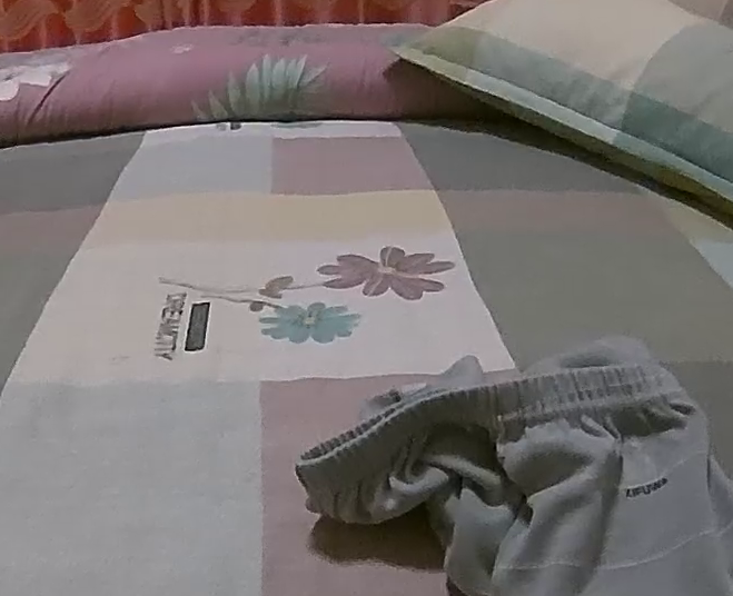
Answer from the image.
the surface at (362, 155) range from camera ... 100.0 centimetres
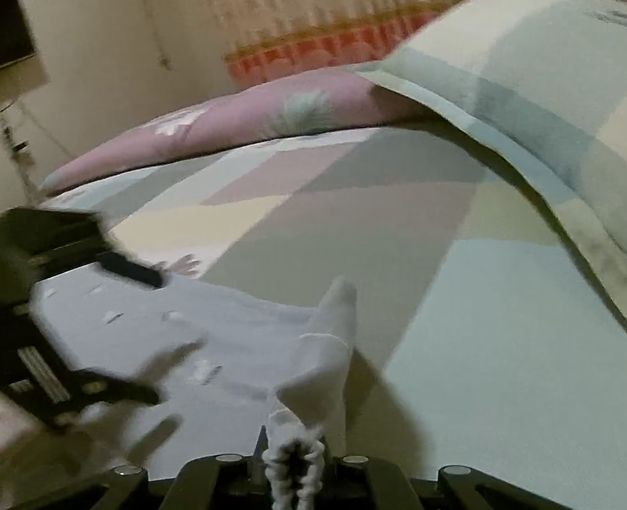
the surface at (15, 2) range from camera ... 167.9 centimetres
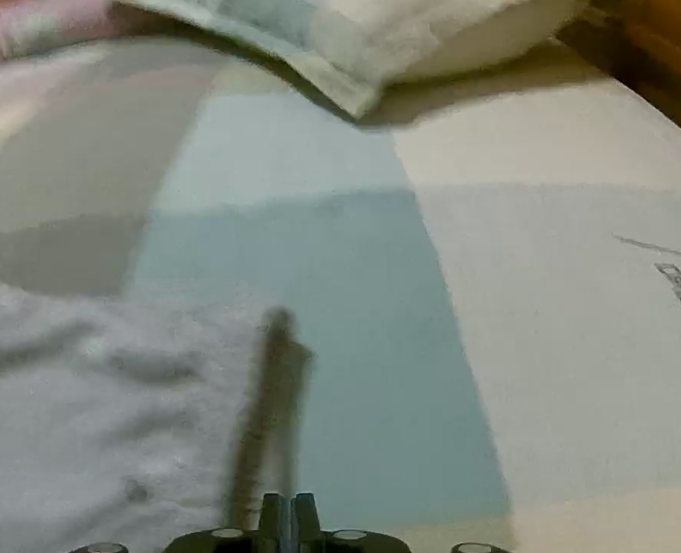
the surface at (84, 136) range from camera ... 51.2 centimetres
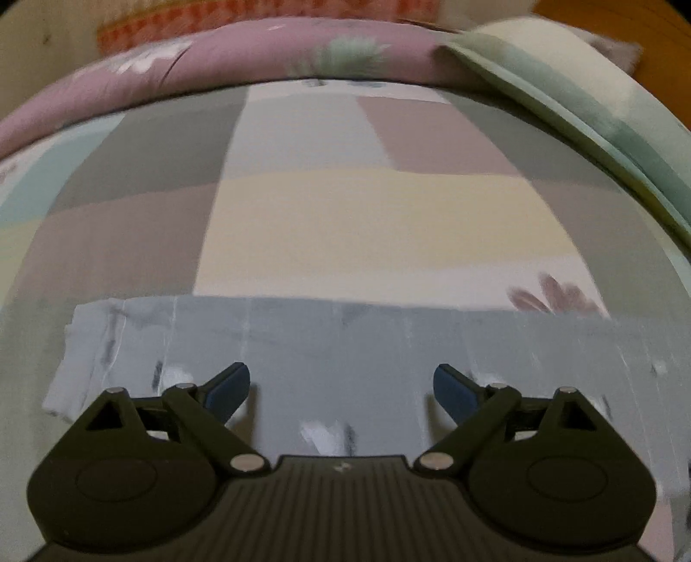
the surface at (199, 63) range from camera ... 42.5 centimetres
